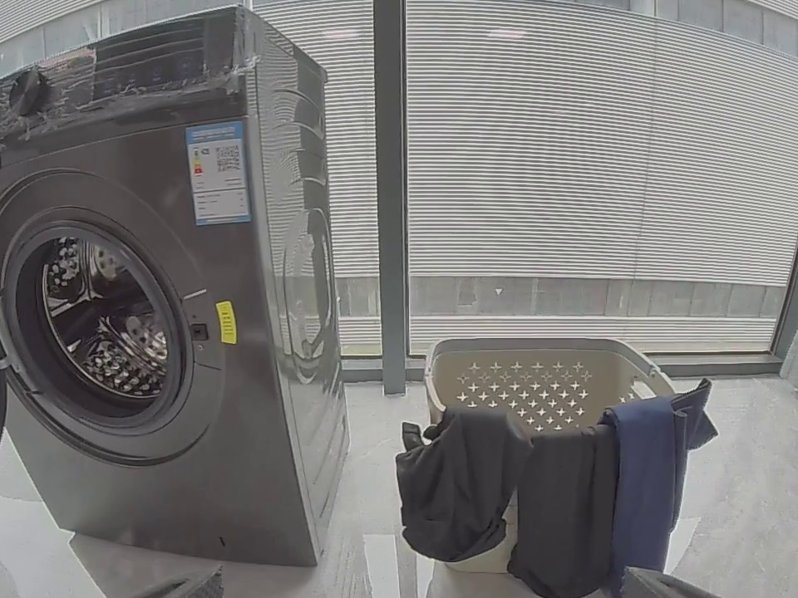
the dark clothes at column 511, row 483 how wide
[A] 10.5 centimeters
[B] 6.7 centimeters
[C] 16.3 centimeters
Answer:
[C] 16.3 centimeters
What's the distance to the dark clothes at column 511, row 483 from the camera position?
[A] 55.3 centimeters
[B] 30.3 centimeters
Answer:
[A] 55.3 centimeters
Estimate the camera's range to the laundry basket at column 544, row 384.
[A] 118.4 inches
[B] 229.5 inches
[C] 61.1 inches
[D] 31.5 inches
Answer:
[D] 31.5 inches
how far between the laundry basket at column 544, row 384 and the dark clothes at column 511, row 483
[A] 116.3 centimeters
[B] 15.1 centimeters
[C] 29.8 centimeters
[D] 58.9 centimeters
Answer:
[C] 29.8 centimeters
